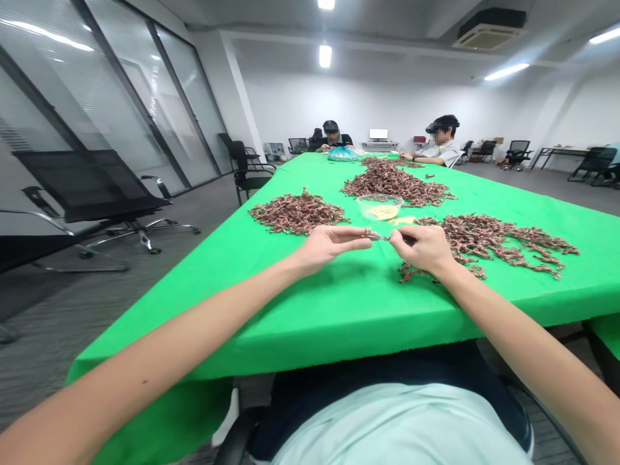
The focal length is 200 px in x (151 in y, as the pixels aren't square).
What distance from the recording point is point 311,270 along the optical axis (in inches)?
12.29

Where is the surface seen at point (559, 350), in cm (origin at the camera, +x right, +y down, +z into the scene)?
(27.3, 17.9, 16.3)

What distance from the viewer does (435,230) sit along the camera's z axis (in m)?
0.268

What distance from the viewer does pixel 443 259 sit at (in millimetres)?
260

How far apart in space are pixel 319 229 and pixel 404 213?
0.379 m

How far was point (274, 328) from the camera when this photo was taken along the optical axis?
0.986 feet

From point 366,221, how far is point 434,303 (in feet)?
1.141

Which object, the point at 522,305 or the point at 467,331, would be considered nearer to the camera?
the point at 522,305

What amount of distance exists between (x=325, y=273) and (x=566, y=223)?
709mm

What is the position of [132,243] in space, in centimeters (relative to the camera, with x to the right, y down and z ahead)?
(-130.7, 10.9, 202.4)

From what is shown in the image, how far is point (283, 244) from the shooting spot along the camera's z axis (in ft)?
1.635

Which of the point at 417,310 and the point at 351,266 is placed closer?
the point at 417,310

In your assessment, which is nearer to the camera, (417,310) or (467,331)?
(417,310)

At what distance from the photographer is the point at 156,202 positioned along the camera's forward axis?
1991 mm

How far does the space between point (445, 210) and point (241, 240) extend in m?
0.599

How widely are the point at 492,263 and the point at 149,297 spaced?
59.7 cm

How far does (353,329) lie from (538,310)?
333mm

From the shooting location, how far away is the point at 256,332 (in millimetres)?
305

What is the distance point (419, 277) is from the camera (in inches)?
12.61

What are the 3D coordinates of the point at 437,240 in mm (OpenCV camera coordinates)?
(183, 16, 263)

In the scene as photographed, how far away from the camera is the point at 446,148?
153.4 cm
